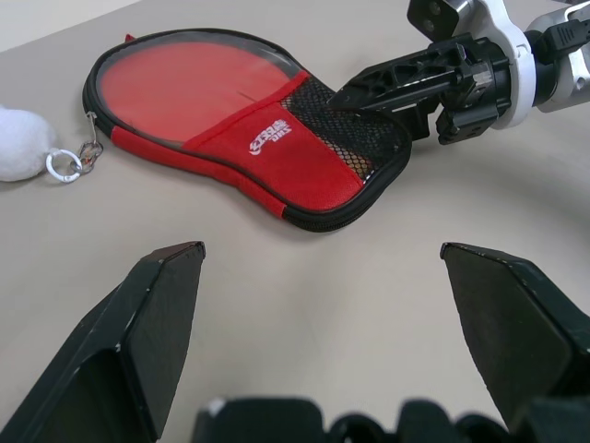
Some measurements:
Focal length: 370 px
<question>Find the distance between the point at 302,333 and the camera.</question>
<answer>17.9cm</answer>
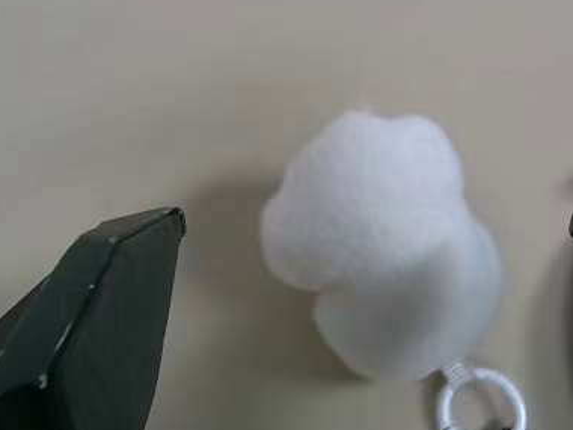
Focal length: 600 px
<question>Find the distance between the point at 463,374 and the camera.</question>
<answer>15.0cm</answer>
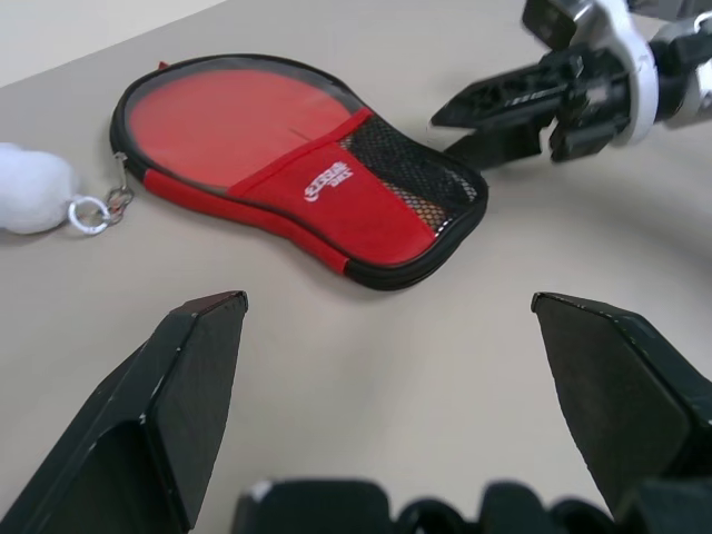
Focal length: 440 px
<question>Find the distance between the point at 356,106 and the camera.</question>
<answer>34.9cm</answer>
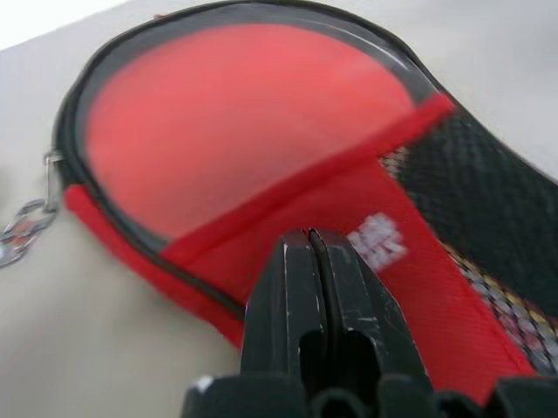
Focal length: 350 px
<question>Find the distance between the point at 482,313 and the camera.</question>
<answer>9.8cm</answer>
